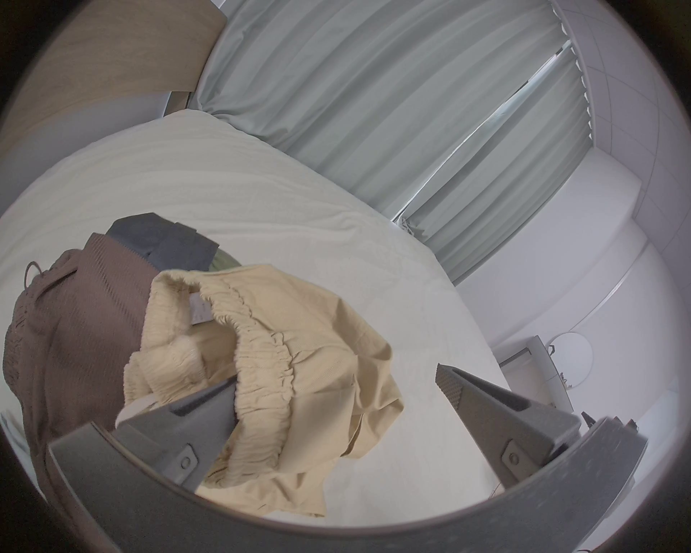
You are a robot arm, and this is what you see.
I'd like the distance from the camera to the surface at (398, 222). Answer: approx. 1342 mm
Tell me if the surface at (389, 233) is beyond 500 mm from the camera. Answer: yep
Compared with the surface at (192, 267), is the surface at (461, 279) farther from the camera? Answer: yep
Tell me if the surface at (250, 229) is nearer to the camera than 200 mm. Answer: nope
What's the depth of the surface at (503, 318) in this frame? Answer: approx. 1672 mm
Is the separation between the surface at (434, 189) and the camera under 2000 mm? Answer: yep
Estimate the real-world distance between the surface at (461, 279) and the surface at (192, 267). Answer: approx. 2430 mm
